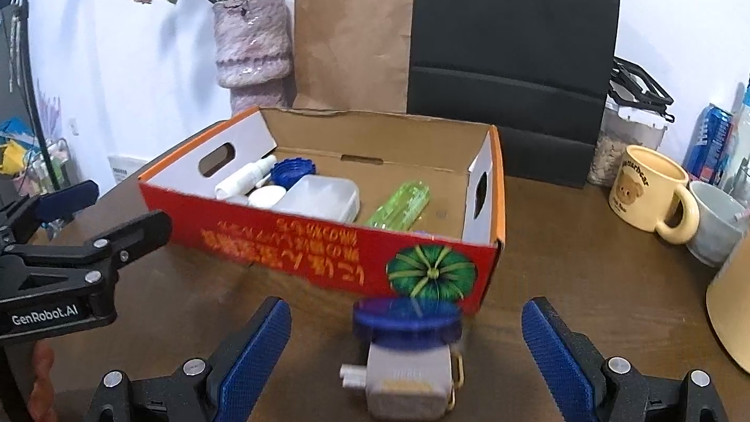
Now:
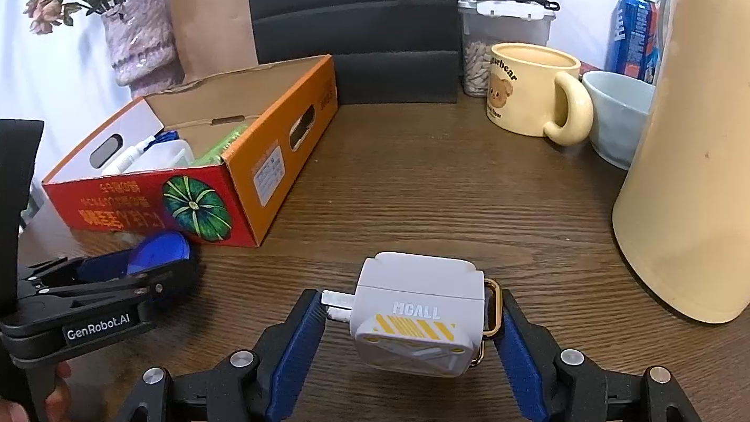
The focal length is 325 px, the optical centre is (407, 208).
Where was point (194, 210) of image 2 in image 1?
[431, 277]
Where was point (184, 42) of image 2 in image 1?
[307, 61]
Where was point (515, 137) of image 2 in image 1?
[630, 228]
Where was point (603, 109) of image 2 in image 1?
[705, 219]
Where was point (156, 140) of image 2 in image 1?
[286, 164]
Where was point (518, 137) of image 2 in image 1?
[632, 229]
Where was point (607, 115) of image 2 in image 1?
[706, 223]
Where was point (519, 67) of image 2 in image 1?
[652, 176]
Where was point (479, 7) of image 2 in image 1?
[620, 111]
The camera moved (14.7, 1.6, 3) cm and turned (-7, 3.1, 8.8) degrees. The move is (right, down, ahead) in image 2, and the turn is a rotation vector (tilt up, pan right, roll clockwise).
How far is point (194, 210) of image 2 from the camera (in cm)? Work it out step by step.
Same point in image 1: (431, 277)
Lens distortion: too large to triangulate
Depth by eye ≈ 17.9 cm
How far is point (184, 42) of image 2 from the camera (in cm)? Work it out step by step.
Same point in image 1: (307, 61)
Lens distortion: too large to triangulate
Depth by eye ≈ 38.8 cm
